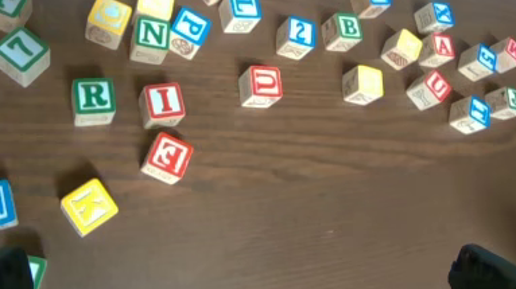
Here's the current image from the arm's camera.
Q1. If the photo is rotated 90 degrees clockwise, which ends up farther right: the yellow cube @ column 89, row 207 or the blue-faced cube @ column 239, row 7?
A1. the blue-faced cube

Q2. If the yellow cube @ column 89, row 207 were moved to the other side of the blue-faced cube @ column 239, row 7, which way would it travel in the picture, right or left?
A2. right

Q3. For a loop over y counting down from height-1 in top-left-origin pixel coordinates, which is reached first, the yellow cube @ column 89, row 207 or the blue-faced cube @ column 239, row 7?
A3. the yellow cube

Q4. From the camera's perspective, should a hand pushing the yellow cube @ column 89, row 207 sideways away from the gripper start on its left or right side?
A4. right

